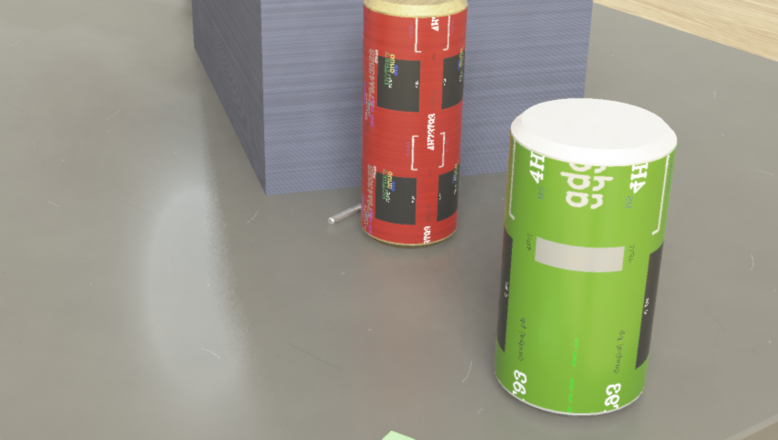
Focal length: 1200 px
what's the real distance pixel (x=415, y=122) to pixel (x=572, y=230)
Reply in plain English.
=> As the crow flies, pixel (x=415, y=122) to pixel (x=572, y=230) is 166 millimetres.
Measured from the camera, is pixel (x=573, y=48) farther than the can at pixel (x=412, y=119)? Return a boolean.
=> True
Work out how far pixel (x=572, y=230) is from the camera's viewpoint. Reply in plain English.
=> The range from the camera to pixel (x=572, y=230) is 465 millimetres.
